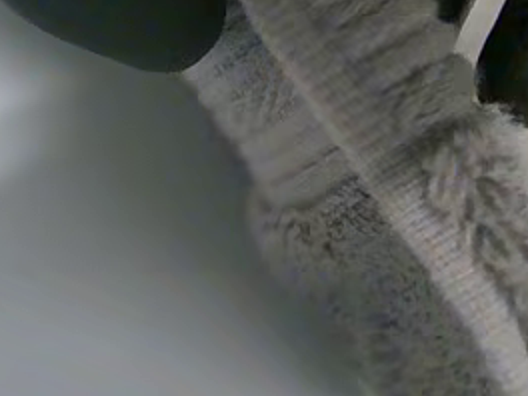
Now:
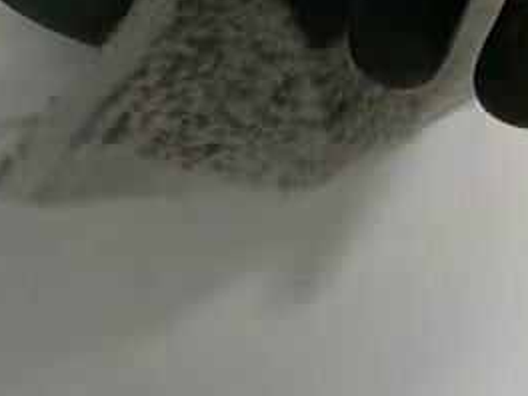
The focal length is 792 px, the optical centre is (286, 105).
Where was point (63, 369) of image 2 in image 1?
out of view
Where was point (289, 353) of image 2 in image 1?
out of view
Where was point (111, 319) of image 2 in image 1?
out of view
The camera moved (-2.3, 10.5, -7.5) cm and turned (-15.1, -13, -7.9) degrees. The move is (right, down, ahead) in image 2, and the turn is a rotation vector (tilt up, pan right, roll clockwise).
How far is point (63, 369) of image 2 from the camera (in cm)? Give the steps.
In image 1: out of view, so can't triangulate
Estimated depth ≈ 20.2 cm
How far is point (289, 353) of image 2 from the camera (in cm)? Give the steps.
In image 1: out of view, so can't triangulate
Estimated depth ≈ 22.1 cm
